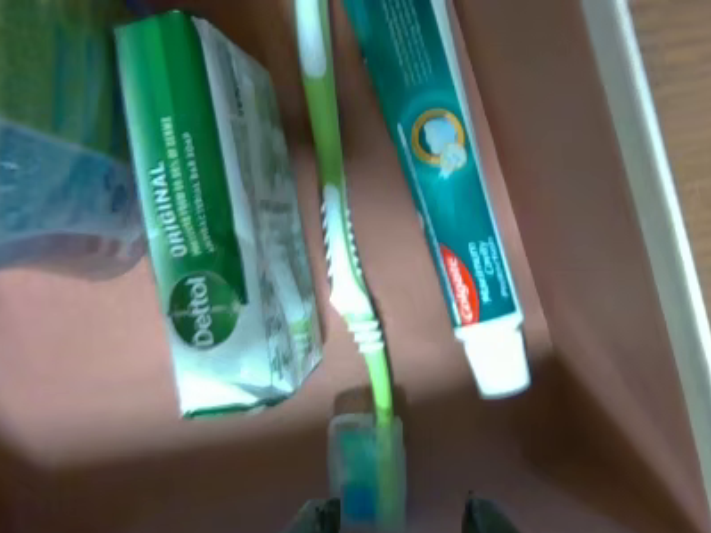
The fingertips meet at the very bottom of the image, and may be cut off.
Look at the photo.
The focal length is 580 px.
Query: how much do i slide the jaws over and up or down so they're lined up on the teal toothpaste tube @ (408, 100)
Roughly is fine. Reply in plain English.
Result: You'd go 0 inches right and 2 inches up.
Query: In the approach direction, what's the distance between the fingertips and the teal toothpaste tube @ (408, 100)? Roughly is fine. Reply in plain English.
Result: 4 inches from the fingertips.
